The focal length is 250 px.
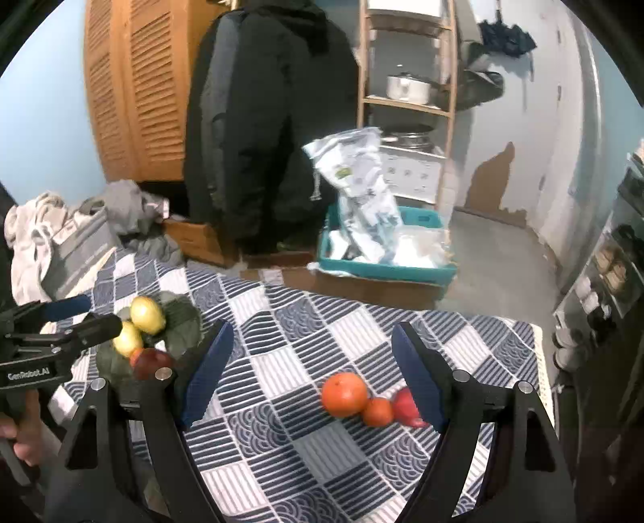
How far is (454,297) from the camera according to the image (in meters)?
0.939

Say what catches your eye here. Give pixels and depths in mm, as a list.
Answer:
- oranges [345, 393]: 291 mm
- cloth [290, 322]: 427 mm
- bowl [181, 318]: 442 mm

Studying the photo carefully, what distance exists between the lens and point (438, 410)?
6.1 cm

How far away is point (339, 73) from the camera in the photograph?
640 mm

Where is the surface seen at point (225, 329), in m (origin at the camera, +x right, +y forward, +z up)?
(-0.038, 0.103, -0.031)

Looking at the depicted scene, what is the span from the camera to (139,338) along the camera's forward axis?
365 millimetres

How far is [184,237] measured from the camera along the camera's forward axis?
1022 millimetres

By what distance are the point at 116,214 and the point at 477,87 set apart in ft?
4.468

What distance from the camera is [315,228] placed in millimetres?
794

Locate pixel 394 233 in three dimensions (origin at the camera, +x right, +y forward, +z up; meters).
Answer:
(0.213, 0.609, 0.068)

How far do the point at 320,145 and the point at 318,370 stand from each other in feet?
1.561

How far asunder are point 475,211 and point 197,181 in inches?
67.19

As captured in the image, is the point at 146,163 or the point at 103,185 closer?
the point at 146,163

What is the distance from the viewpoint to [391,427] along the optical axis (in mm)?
291

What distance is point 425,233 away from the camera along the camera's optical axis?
56.3cm

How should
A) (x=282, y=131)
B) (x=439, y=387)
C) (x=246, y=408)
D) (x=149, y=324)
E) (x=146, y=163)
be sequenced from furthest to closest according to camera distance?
(x=146, y=163) → (x=282, y=131) → (x=149, y=324) → (x=246, y=408) → (x=439, y=387)

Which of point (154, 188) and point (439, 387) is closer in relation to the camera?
point (439, 387)

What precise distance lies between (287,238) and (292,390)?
68.9 centimetres
